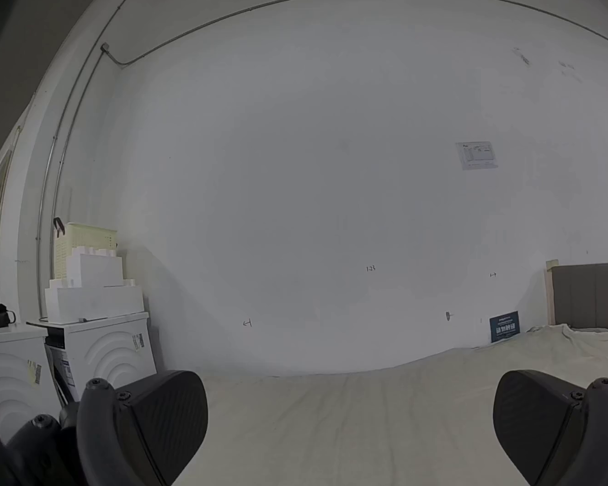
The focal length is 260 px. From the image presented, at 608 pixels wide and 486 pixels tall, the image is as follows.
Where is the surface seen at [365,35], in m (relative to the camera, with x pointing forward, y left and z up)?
(1.325, -0.337, 1.380)

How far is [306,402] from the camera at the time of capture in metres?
0.802

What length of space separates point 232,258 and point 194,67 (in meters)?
1.502

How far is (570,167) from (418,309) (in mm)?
1338

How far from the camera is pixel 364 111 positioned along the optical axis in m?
1.254

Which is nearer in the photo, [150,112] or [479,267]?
[479,267]

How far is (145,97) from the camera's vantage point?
5.502 feet

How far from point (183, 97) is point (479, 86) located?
1962 millimetres

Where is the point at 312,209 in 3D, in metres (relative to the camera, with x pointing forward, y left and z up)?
(1.249, -0.039, 0.163)

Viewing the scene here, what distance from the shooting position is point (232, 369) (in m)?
1.243

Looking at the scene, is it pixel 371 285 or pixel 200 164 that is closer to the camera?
pixel 371 285

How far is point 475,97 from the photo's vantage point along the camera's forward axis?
1.127 metres

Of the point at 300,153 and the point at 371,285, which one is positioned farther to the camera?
the point at 300,153

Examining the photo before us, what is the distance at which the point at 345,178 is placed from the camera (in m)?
1.232

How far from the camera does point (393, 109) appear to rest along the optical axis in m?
1.221

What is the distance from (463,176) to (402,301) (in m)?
0.705

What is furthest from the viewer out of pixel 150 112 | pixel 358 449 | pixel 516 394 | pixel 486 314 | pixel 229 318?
pixel 150 112

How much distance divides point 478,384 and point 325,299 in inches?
29.48

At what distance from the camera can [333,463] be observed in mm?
446

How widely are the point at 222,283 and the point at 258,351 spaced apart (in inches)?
15.33

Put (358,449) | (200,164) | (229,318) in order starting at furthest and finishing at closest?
1. (200,164)
2. (229,318)
3. (358,449)

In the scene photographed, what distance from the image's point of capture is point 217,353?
4.175 ft

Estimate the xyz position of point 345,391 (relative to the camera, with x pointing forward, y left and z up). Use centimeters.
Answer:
(85.0, -13.7, -55.0)
